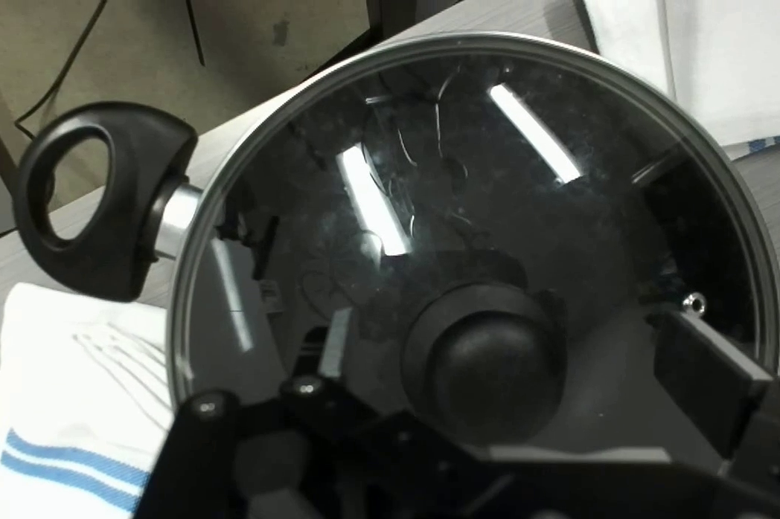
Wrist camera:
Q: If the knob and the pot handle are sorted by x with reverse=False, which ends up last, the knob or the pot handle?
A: The knob
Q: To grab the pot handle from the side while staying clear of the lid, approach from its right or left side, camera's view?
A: Left
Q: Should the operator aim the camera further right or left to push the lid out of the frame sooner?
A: Left
